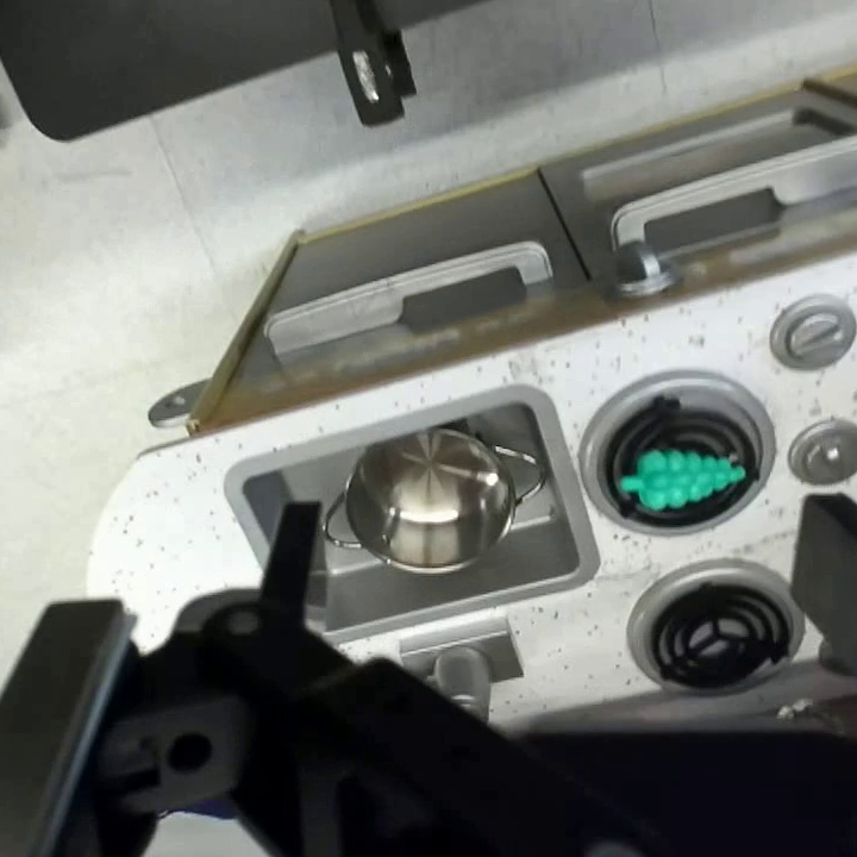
est. length of the blue toy ... 87 millimeters
deeper object, the white stove vs the blue toy ... The white stove
the pot camera distance ... 684 millimeters
the pot physical width ... 131 millimeters
the blue toy breadth ... 44 millimeters
